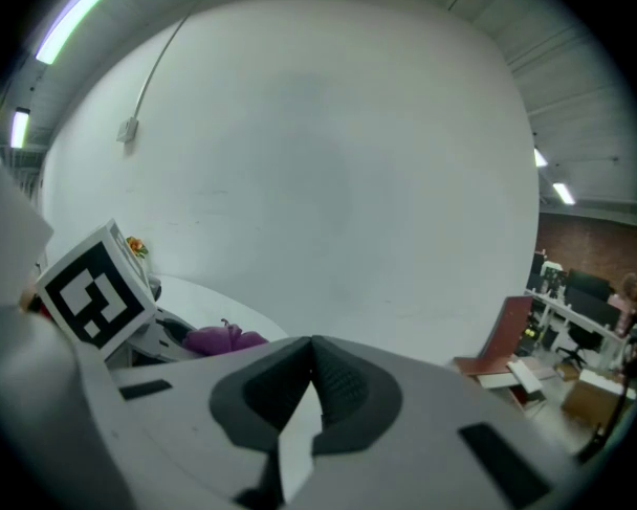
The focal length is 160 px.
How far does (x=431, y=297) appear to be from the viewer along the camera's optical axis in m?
0.461

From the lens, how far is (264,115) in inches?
13.53

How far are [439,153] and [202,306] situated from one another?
2.546ft

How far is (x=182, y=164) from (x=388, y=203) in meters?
0.616

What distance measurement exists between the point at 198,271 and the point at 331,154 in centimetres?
51.1

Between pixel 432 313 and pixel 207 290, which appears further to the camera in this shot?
pixel 432 313

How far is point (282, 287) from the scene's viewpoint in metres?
0.434

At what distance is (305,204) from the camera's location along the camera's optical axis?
398 mm

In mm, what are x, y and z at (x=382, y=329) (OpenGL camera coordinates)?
(211, -240, -471)

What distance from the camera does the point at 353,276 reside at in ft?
1.434

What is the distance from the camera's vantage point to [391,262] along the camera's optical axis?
434 millimetres

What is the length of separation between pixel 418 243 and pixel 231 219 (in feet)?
1.761

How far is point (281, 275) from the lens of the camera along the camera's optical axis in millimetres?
428

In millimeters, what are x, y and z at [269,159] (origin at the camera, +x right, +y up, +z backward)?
(-125, 251, -371)

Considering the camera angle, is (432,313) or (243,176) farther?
(432,313)

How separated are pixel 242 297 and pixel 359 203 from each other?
0.425 m

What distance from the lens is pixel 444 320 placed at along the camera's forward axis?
47.9 cm

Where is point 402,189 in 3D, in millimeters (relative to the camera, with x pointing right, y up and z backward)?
(234, 183, -399)

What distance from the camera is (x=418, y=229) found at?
0.421 meters

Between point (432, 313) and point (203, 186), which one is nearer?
point (203, 186)

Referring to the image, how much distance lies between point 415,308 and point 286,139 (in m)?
0.629
